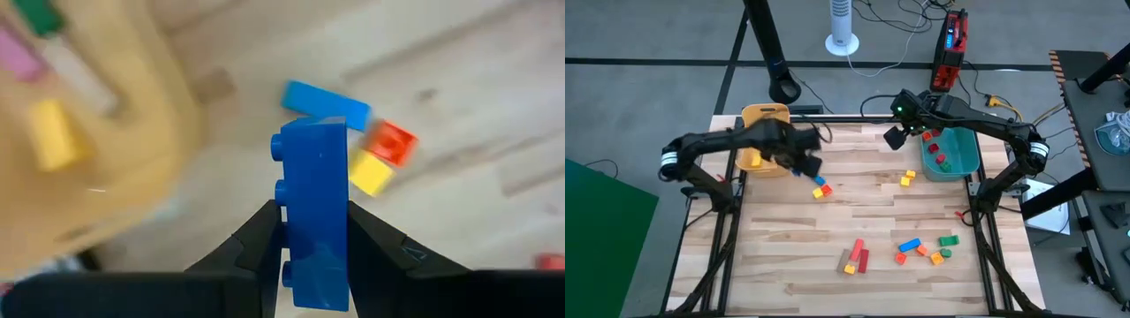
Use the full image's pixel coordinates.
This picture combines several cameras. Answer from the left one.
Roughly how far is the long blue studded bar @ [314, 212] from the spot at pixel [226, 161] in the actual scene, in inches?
7.8 inches
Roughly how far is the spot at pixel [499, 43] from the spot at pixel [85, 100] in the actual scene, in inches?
15.0 inches
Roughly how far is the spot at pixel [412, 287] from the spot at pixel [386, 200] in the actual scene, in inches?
9.7 inches
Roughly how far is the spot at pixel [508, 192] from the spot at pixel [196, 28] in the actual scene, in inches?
13.5 inches
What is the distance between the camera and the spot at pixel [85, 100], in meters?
0.257 meters
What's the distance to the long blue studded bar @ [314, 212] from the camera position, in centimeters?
9.0 centimeters
